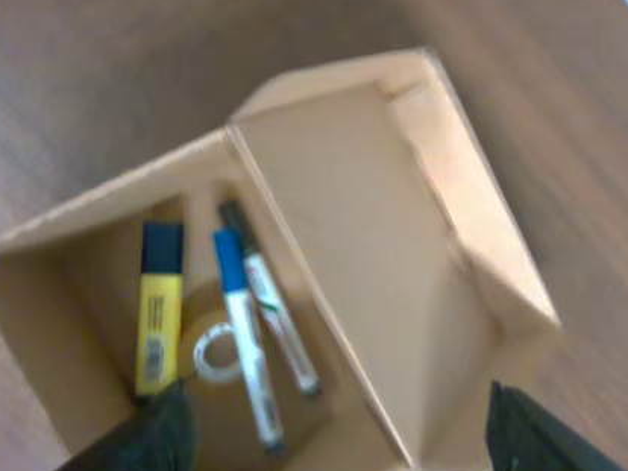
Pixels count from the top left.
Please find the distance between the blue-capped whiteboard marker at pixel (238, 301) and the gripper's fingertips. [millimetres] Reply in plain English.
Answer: From the fingertips, the distance to the blue-capped whiteboard marker at pixel (238, 301) comes to 224 mm.
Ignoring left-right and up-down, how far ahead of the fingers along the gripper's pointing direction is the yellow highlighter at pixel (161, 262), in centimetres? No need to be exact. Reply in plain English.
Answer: Along where the gripper points, the separation between its tips and the yellow highlighter at pixel (161, 262) is 20 cm.
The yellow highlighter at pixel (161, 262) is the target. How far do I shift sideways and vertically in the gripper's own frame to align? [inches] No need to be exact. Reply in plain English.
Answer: The alignment correction needed for the yellow highlighter at pixel (161, 262) in the tool frame is 5 in left and 3 in down.
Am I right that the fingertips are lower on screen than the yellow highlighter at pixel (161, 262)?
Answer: Yes.
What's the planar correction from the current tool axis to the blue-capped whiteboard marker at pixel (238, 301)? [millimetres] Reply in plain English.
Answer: To center the blue-capped whiteboard marker at pixel (238, 301) on the tool axis, the gripper moves 67 mm left and 98 mm down.
